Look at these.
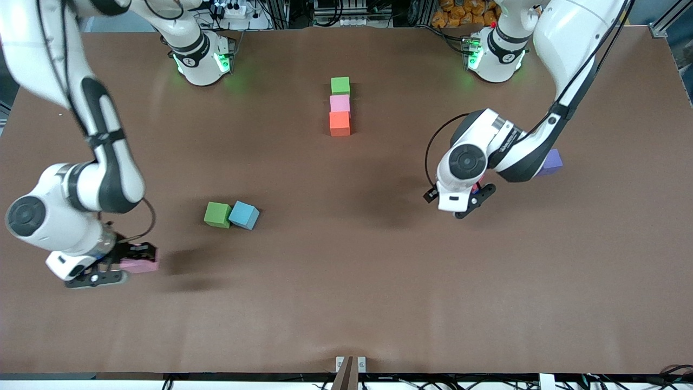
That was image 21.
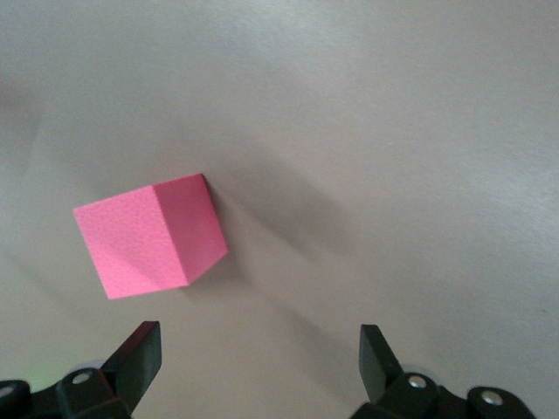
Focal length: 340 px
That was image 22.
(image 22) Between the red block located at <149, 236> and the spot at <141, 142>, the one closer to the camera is the red block located at <149, 236>.
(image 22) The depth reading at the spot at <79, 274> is 28.9 cm.
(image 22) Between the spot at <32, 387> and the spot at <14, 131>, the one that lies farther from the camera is the spot at <32, 387>.
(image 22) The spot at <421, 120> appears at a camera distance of 19.5 cm.
